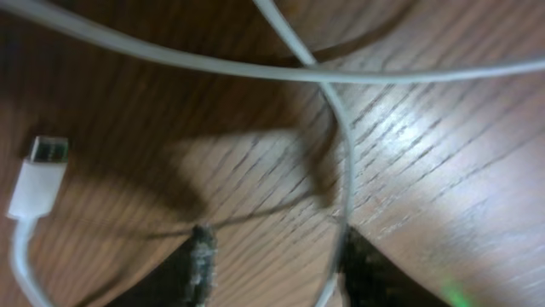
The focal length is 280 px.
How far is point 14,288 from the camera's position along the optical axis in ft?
0.408

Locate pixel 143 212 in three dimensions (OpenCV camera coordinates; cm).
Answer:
(-4.6, 2.2, 10.1)

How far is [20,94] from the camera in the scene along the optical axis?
7.2 centimetres

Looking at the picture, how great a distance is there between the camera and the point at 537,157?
96 mm

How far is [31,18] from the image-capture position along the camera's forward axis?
0.205ft

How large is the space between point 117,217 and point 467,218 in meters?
0.139

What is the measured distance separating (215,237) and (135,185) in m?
0.038

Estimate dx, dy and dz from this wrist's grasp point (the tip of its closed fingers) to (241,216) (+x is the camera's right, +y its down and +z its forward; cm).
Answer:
(-1.1, -1.1, 1.0)

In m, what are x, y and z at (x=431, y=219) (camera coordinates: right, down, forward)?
(0.066, 0.028, 0.113)

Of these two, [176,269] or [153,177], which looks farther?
[153,177]

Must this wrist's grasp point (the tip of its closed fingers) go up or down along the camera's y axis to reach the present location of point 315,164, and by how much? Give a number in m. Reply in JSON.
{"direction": "up", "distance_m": 0.031}

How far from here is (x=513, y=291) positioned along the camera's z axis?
0.506 feet

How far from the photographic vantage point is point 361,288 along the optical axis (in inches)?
2.70

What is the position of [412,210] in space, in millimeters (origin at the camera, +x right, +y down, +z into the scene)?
(56, 23, 109)

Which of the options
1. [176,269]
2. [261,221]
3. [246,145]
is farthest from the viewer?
[261,221]

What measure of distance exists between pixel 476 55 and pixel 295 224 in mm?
80

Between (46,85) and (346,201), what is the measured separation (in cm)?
9.9

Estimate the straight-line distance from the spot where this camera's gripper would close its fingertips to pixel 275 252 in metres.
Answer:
0.027

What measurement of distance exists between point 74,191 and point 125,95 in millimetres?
44

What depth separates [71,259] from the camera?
0.115m

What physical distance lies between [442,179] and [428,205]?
0.043 ft

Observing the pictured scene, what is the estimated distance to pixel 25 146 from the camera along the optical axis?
0.268ft

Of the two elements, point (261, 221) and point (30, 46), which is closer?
point (30, 46)

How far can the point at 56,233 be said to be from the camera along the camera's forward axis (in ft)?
0.343

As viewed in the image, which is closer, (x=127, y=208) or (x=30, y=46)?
(x=30, y=46)

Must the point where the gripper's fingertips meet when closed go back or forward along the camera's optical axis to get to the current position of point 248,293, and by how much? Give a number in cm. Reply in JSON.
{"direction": "forward", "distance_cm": 4.4}

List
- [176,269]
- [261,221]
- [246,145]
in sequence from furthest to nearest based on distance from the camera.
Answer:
[261,221] > [246,145] > [176,269]
